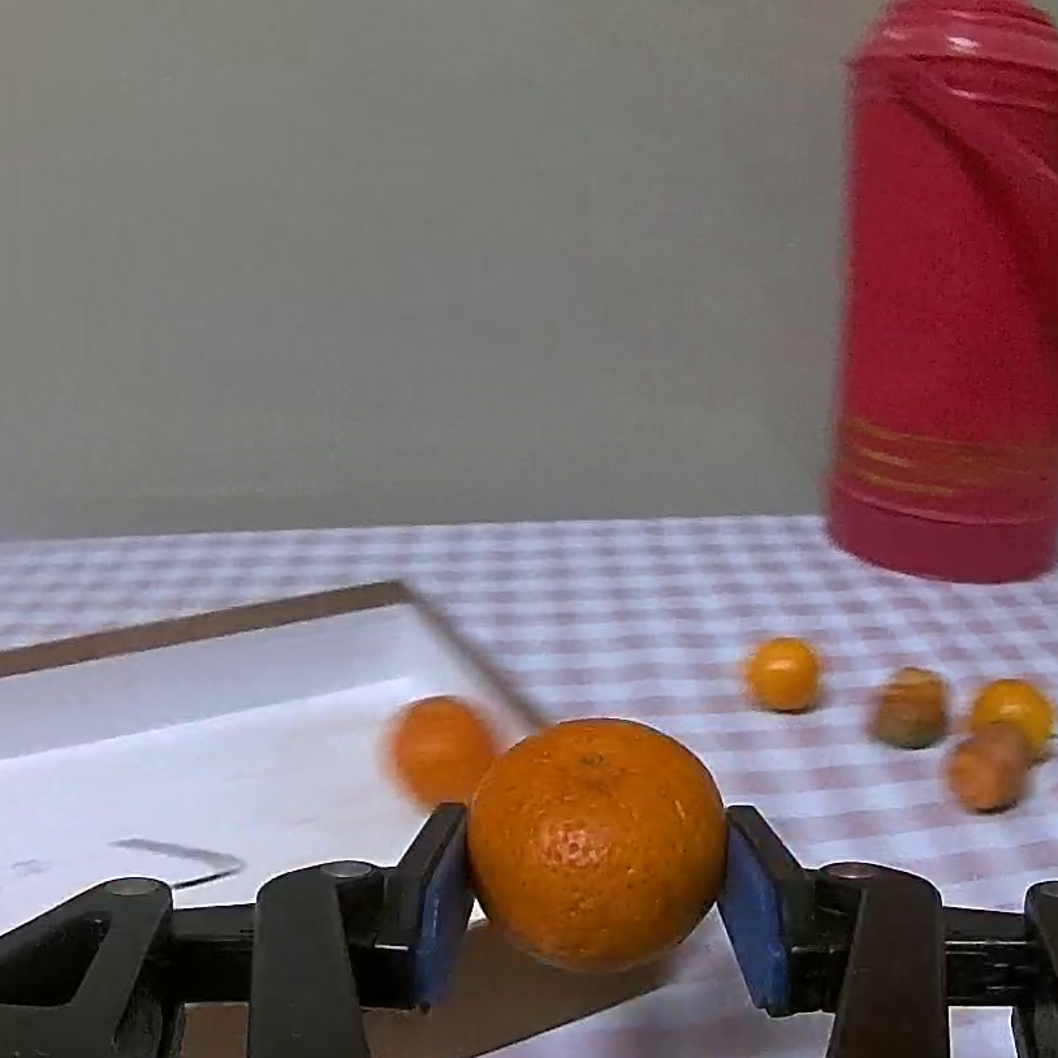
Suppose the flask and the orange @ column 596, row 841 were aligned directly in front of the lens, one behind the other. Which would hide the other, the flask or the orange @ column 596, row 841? the orange
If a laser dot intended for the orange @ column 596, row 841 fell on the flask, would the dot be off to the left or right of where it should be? right
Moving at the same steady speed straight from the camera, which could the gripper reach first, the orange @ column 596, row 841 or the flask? the orange
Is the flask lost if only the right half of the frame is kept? no
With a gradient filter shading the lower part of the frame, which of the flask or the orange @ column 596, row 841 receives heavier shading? the orange
